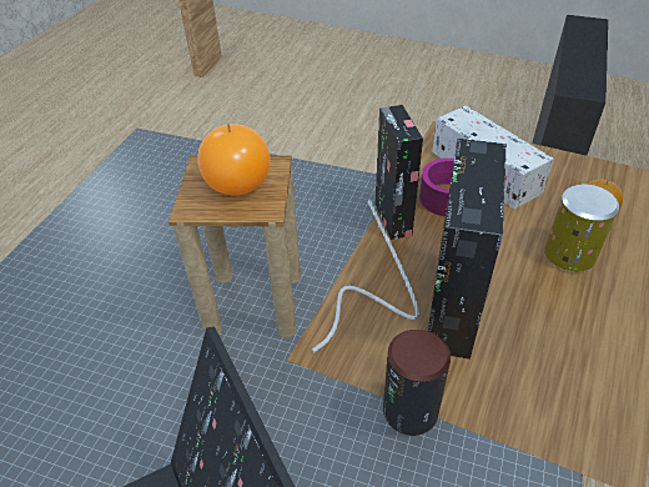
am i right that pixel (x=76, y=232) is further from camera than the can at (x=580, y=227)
Yes
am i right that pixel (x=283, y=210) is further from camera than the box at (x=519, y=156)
No
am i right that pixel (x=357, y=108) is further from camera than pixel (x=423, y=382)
Yes
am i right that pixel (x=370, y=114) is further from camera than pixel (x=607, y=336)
Yes
